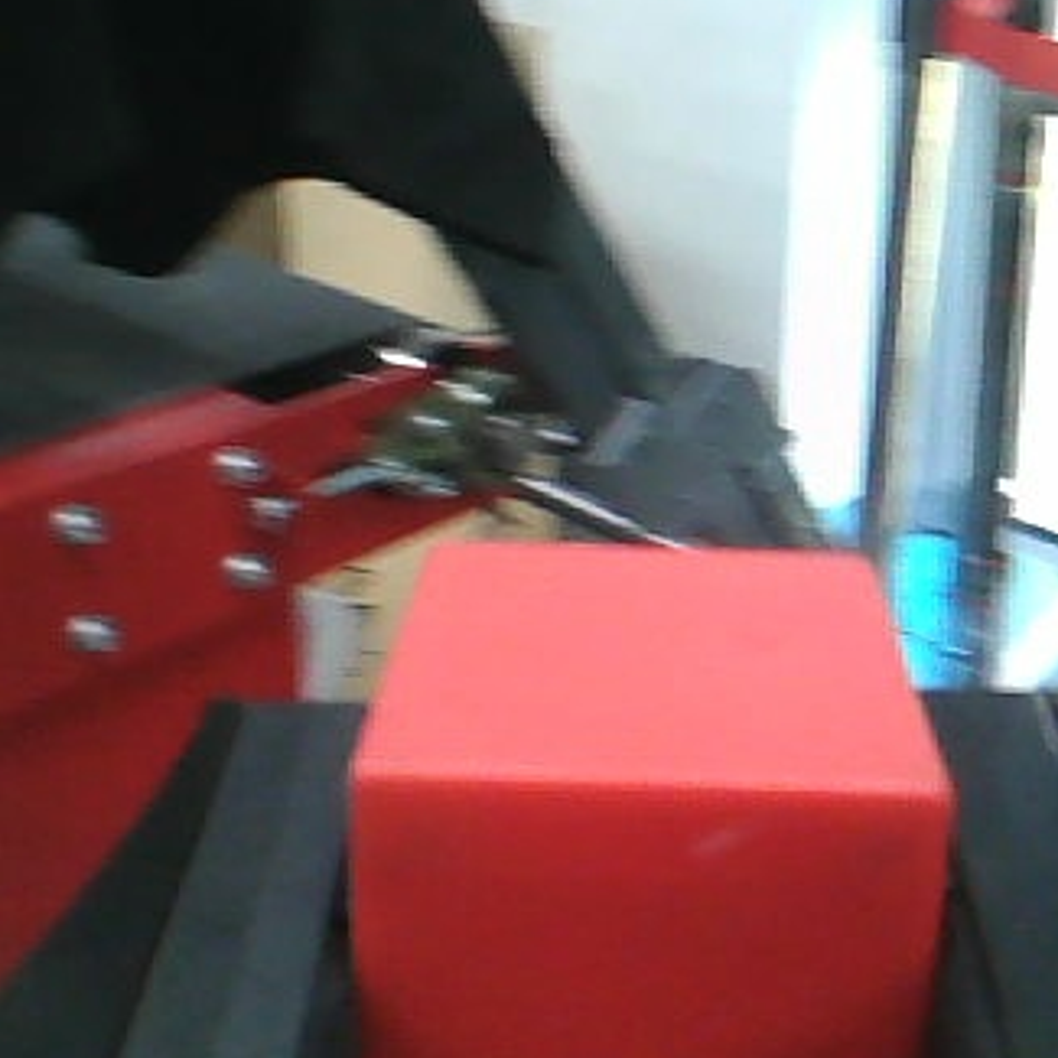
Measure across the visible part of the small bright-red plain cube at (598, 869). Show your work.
Real size: about 3.1 cm
Edge pixels: (353, 869), (948, 869)
Size in the image = 948 - 353 = 595 px
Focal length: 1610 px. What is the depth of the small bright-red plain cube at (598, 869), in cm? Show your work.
Depth = focal length * real size / size in the image = 1610 * 3.1 / 595 = 8.4 cm
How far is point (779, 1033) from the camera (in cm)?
8.7
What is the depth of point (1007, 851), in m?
0.088
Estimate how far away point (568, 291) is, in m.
0.874
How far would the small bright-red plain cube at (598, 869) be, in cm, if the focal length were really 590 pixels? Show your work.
Depth = focal length * real size / size in the image = 590 * 3.1 / 595 = 3.1 cm
